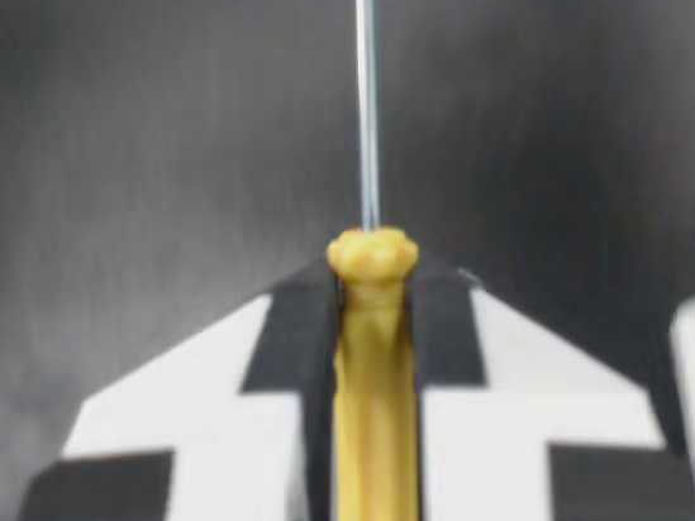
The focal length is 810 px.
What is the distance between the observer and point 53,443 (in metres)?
0.308

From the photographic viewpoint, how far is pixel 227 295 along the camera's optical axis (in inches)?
12.37

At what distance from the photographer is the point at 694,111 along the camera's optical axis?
29.3 centimetres

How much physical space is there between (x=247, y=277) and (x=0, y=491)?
124 mm

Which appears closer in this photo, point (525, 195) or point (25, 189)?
point (525, 195)

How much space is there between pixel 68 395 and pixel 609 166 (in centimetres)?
22.3

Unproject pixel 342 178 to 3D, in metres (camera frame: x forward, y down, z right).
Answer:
(0.321, -0.032, -0.002)

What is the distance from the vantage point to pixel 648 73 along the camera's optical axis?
0.304 metres

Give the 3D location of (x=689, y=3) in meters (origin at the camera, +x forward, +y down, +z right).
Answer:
(0.313, -0.100, 0.133)

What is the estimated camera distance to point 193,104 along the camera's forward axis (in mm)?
360

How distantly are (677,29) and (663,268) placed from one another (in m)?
0.101

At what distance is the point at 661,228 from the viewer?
277 mm

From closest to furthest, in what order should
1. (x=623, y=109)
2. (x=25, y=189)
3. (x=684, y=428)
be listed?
(x=684, y=428) → (x=623, y=109) → (x=25, y=189)

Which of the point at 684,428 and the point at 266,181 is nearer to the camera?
the point at 684,428

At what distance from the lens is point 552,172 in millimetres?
297

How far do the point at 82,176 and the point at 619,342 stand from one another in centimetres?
23.8

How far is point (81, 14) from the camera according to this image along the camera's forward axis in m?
0.403

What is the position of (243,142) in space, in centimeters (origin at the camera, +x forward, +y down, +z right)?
(34.3, -5.0, -4.4)

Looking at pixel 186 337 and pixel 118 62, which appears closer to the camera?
pixel 186 337

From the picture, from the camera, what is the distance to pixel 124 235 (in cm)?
34.0

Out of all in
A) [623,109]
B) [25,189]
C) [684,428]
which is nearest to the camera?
[684,428]

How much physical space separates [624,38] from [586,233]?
0.086m
